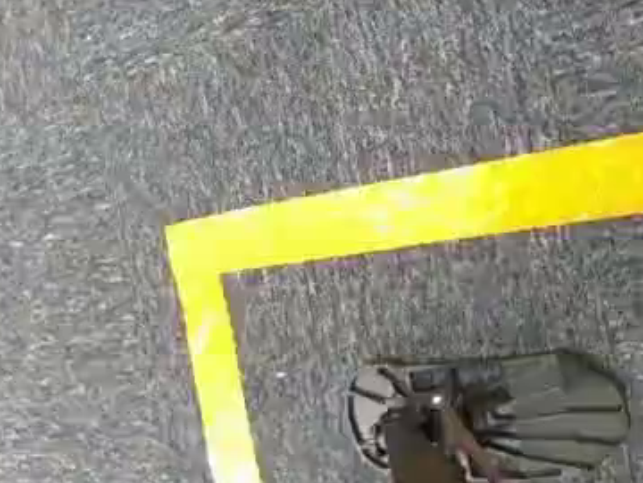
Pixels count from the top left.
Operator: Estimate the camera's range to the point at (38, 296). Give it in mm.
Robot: 890 mm.
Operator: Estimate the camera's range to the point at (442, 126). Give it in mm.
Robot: 621 mm.
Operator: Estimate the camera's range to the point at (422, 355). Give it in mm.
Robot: 664 mm.
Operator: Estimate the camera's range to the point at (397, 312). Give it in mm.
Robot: 669 mm.
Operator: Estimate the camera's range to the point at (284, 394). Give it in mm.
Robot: 745 mm.
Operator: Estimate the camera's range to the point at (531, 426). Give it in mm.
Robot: 605 mm.
